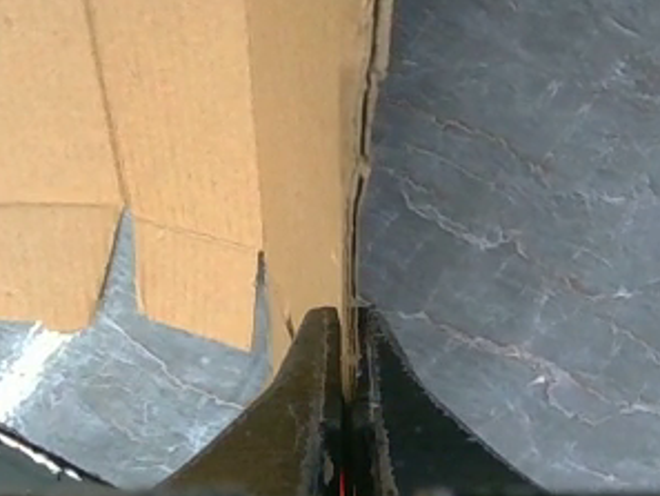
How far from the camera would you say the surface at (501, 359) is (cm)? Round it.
31 centimeters

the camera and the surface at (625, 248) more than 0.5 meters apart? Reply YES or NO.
NO

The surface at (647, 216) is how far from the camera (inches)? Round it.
11 inches

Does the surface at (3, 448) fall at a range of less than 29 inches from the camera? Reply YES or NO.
YES

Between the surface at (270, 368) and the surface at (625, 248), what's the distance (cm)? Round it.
13 centimeters

